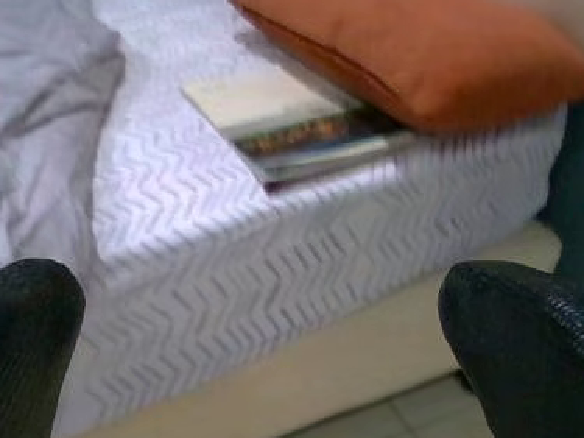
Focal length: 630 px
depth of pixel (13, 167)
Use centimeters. Estimated at 59.9 cm.
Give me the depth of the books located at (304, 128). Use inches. I'd say 29.2 in.
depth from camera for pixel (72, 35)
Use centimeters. 98.3 cm or so.
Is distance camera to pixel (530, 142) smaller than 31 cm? No
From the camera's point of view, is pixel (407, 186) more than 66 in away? No
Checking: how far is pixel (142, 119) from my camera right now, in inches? It's about 31.2 in away.
